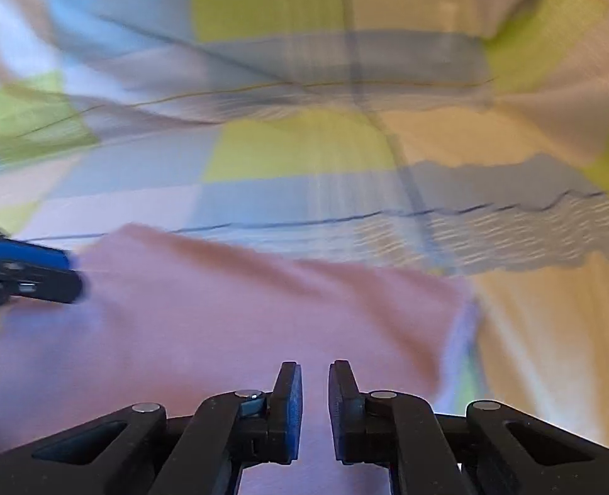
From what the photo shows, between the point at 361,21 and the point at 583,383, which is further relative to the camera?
the point at 361,21

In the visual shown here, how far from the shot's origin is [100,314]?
24.7cm

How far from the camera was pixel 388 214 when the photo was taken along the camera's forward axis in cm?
32.5

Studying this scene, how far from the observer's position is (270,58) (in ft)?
1.665

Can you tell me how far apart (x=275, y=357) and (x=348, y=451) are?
12.0cm

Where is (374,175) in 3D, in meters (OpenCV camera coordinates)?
(0.056, -0.058, 0.375)

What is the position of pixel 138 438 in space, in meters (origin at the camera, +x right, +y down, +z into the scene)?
(-0.030, 0.033, 0.075)

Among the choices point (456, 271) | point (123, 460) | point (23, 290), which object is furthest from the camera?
point (456, 271)

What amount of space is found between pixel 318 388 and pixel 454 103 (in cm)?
41.3

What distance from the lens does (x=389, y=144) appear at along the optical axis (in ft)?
1.369

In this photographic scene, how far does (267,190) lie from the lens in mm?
376

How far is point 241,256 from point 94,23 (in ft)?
1.219

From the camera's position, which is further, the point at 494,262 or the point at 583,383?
the point at 494,262

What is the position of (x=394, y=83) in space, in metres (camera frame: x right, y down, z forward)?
(0.107, -0.198, 0.535)

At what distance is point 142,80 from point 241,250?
0.323 metres

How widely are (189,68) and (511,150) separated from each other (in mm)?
352

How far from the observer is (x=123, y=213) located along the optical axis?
372 mm

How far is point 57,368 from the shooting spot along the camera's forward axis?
21.8 cm

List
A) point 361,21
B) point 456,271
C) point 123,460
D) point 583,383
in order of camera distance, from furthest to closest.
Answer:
point 361,21 > point 456,271 > point 583,383 > point 123,460

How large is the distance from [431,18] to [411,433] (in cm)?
53.3

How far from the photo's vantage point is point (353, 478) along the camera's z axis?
0.543 feet

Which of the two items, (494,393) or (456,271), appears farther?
(456,271)

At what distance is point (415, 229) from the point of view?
306 mm
